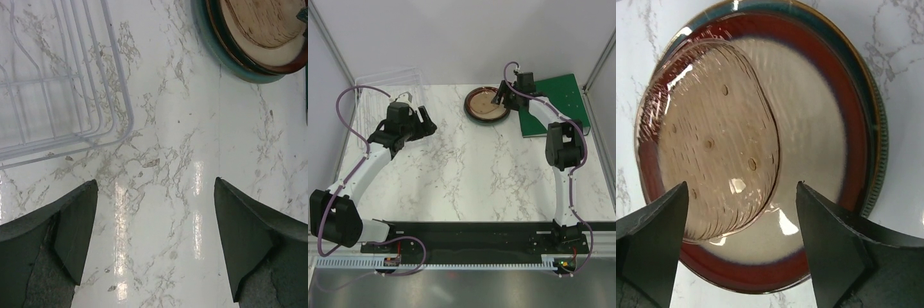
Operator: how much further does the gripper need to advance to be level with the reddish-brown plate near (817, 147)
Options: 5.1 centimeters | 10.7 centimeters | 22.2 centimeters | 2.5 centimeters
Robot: 2.5 centimeters
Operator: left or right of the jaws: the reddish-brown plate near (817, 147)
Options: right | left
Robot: right
